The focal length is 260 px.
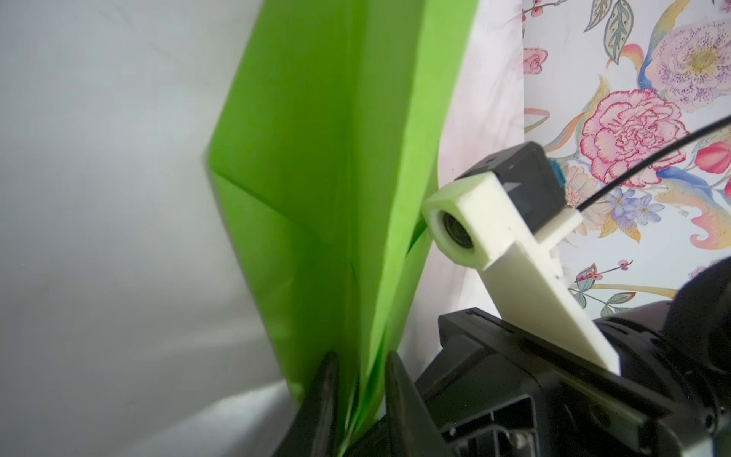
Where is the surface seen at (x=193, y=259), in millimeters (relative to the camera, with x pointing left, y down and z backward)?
(41, 8, -62)

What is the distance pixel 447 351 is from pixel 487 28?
0.30m

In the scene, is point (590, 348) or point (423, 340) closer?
point (590, 348)

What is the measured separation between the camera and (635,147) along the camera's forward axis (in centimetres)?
44.4

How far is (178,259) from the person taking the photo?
0.06 m

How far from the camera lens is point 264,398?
0.08 metres

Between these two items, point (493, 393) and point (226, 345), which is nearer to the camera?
point (226, 345)

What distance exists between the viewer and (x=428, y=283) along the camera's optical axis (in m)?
0.17

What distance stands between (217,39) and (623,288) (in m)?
0.71

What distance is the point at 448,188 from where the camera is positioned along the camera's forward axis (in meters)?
0.10

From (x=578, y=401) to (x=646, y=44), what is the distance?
1.951 ft

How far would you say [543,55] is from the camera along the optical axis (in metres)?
0.49

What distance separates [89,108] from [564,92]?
0.65m

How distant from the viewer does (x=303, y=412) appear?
6.6 centimetres

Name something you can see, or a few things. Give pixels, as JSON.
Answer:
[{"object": "paper", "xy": [316, 158]}]

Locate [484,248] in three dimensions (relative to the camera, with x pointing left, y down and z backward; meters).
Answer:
(-0.044, 0.009, -0.093)

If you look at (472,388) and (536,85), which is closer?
(472,388)

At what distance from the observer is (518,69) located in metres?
0.42
